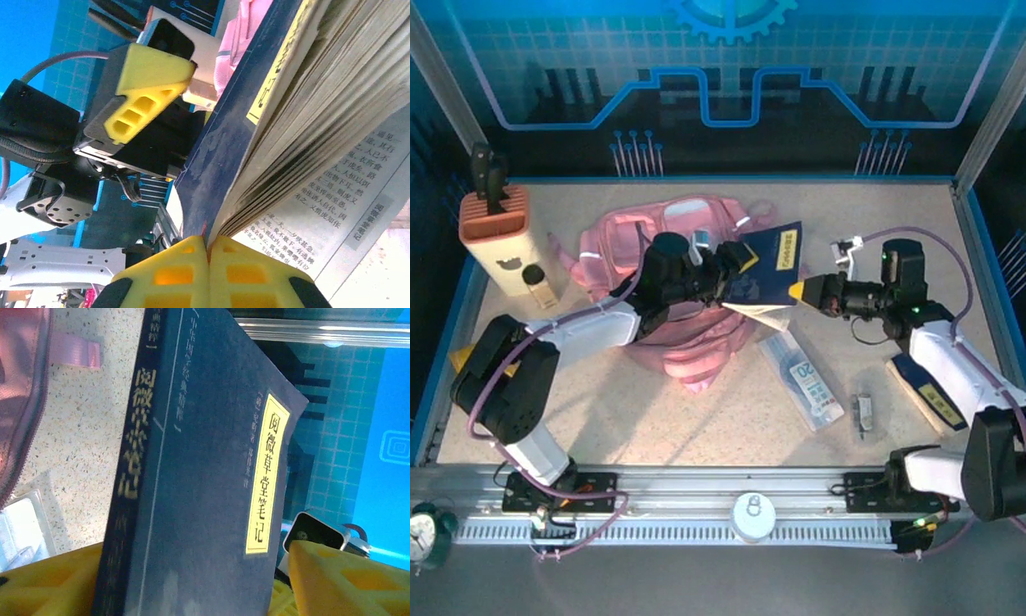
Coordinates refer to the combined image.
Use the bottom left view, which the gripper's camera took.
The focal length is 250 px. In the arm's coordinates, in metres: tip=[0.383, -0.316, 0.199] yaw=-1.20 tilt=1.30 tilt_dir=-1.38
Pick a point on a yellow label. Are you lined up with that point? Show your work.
Yellow label: at (266, 474)
Going straight down, the gripper lands at: (9, 500)
Offset right in the picture ≈ 0.049 m
Offset up in the picture ≈ 0.002 m
Picture right, in the arm's axes = (cos(yaw), sin(yaw)) = (cos(-1.20), sin(-1.20)) = (0.362, -0.932)
Picture up, in the arm's axes = (-sin(yaw), cos(yaw)) = (0.932, 0.362)
Move = offset right * picture right + offset up * picture up = 0.049 * (0.362, -0.932) + 0.002 * (0.932, 0.362) = (0.020, -0.045) m
Target = tip + move = (0.383, -0.316) + (0.020, -0.045) = (0.403, -0.361) m
Length of the move = sqrt(0.020^2 + (-0.045)^2) = 0.049 m
Lined up (within 0.02 m)? 0.049 >= 0.02, so no
